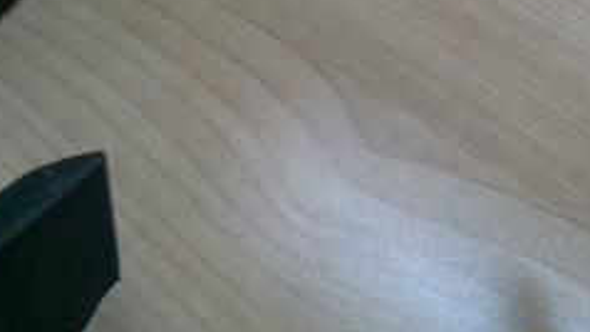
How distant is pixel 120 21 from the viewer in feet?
0.556

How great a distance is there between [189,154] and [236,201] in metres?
0.020

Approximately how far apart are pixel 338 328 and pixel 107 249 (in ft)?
0.209

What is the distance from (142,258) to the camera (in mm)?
139

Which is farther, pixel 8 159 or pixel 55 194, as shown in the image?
pixel 8 159

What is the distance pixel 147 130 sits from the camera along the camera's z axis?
154mm

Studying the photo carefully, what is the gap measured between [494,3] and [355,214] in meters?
0.081

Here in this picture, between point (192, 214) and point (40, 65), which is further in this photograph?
point (40, 65)

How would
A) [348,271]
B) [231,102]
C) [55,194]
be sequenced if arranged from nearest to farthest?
[55,194] → [348,271] → [231,102]

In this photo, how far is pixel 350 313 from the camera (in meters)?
0.130

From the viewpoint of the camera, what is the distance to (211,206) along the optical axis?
0.470ft

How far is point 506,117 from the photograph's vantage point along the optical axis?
0.146 meters

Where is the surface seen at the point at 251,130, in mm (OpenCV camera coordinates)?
(-12, -10, 151)

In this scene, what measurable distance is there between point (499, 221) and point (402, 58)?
54 millimetres

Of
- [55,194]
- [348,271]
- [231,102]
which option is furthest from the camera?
[231,102]

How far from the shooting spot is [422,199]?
0.139m

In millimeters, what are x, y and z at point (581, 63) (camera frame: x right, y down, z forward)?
(83, -30, 150)

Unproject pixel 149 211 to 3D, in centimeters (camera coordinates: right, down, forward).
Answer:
(-3.8, 1.2, 14.4)

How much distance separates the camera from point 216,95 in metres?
0.156

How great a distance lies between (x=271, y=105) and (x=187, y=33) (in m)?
0.037

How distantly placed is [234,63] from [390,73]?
0.046 m

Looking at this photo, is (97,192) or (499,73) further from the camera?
(499,73)

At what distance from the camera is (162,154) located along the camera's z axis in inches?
5.93
